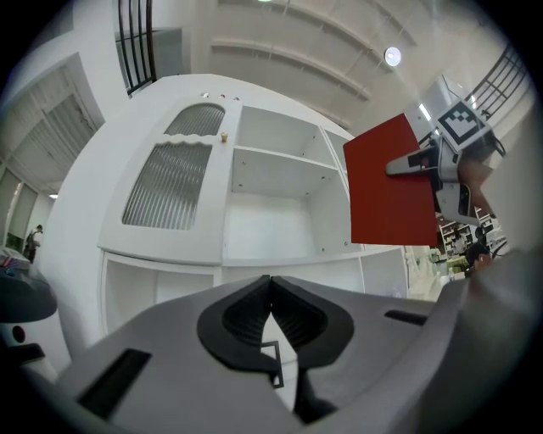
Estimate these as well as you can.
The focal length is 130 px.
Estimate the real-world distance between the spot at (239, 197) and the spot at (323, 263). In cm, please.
About 49.1cm.
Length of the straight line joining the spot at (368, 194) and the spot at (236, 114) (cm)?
About 50.6cm.
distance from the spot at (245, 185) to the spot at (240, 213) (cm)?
About 12.0cm.
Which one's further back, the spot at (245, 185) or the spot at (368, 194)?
The spot at (245, 185).
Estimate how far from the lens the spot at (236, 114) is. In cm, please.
About 40.4cm.
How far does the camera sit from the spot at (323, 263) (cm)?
About 55.2cm.
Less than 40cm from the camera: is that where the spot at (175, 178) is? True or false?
True.
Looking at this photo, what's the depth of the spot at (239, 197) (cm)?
About 56.5cm.
